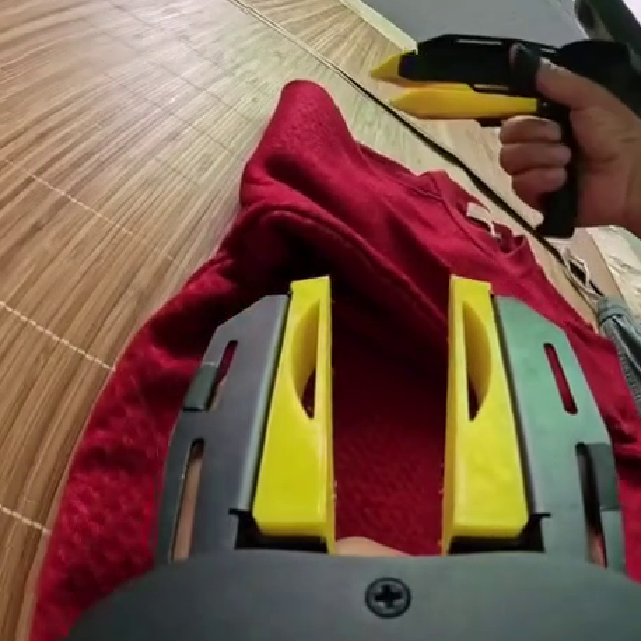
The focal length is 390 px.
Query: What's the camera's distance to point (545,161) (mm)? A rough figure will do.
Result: 205 mm
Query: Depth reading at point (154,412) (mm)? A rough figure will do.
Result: 152 mm
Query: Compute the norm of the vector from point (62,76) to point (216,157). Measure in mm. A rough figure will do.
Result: 138 mm
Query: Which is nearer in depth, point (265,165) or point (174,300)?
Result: point (174,300)
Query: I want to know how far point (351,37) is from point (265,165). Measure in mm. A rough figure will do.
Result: 722 mm
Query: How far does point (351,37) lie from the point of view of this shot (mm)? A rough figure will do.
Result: 737 mm
